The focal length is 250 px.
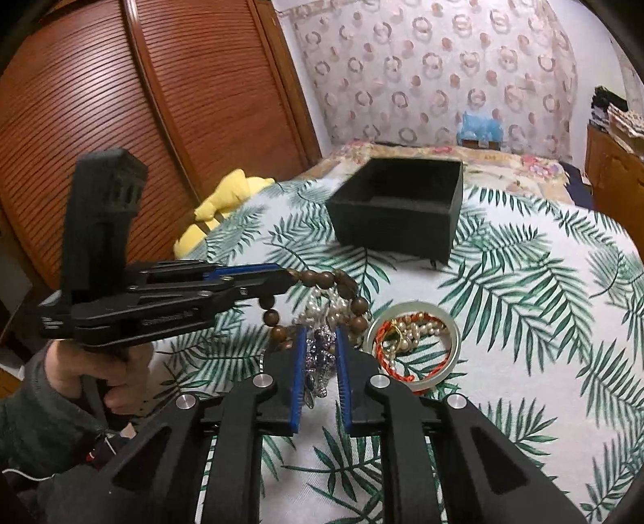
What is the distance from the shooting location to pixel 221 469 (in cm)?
4.1

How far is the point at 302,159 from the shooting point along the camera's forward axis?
1.407 m

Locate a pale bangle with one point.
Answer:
[452,346]

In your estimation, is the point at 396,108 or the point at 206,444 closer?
the point at 206,444

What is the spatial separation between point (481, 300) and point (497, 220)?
129 mm

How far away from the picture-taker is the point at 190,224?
68.6cm

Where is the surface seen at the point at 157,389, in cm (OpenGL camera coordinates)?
(-17.4, -13.3, -19.7)

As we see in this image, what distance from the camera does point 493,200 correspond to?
0.273m

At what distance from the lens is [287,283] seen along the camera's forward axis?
18.0 centimetres

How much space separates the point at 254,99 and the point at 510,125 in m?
1.815

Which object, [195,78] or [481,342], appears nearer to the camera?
[481,342]

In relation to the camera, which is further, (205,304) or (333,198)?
(333,198)

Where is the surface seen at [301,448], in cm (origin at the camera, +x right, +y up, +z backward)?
(-1.4, -12.6, -13.6)

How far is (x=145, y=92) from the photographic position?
607mm

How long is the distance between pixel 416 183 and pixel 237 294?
26.7 centimetres

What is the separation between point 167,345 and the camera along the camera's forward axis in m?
0.243

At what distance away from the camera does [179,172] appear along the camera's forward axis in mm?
848

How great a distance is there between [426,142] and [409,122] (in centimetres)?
21.4
